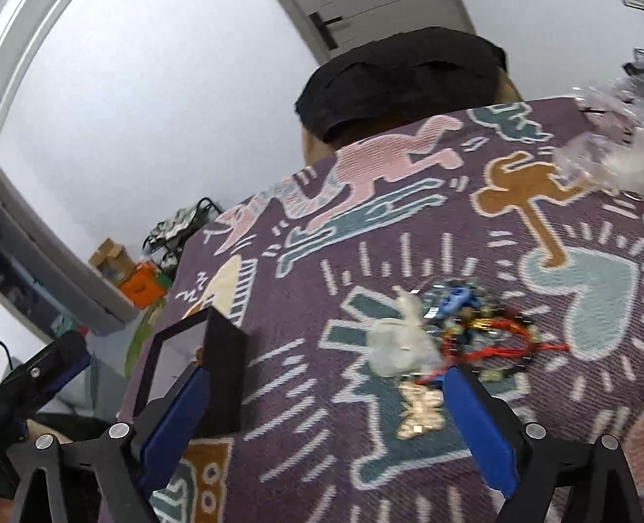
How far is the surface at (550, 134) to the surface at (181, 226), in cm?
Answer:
195.3 cm
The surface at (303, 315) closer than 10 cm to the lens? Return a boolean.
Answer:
false
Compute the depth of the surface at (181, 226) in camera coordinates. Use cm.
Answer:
182.2 cm
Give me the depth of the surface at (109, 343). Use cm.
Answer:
245.0 cm
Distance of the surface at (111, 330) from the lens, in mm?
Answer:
2565 mm
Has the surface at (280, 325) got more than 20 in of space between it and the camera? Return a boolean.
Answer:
false
